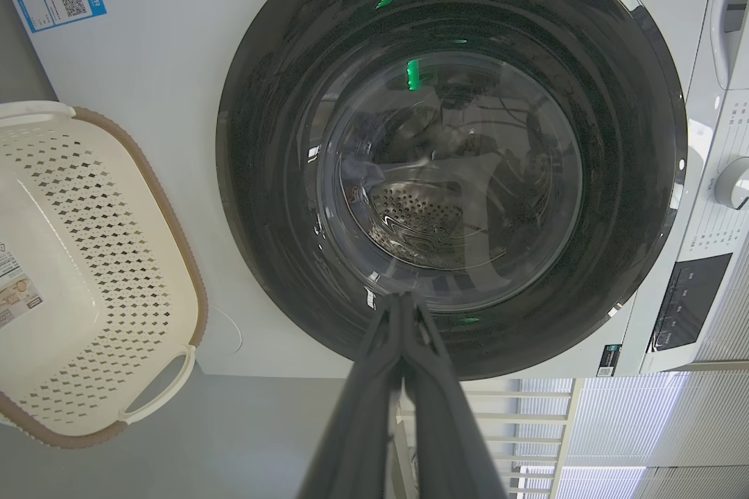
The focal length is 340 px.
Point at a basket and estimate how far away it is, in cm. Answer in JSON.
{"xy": [87, 293], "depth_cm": 40.2}
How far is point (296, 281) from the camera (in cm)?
39.1
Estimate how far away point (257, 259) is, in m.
0.38
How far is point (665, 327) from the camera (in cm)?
41.6
